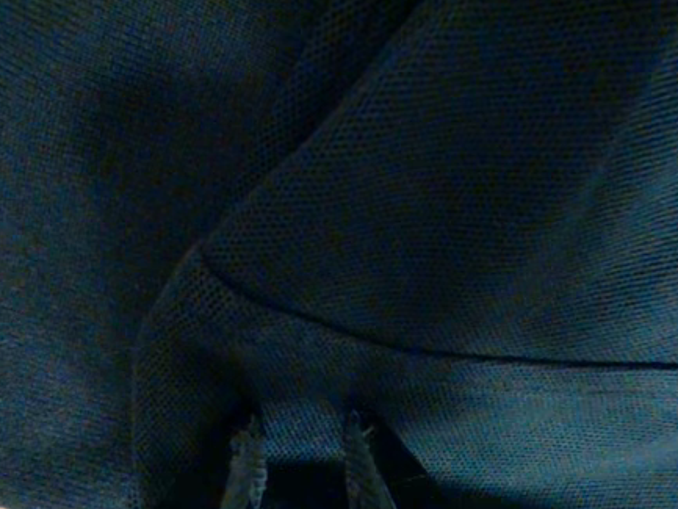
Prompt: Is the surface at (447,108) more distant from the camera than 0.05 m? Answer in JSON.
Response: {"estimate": true}

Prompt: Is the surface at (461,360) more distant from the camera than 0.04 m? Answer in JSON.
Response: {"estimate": true}

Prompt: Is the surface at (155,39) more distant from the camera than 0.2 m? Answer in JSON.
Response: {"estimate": false}

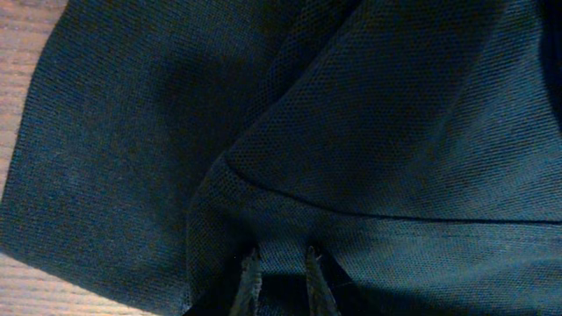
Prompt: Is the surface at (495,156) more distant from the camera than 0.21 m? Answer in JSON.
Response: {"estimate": false}

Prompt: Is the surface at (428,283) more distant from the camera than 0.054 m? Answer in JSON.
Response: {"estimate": true}

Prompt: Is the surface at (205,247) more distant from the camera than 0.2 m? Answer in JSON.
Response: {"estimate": false}

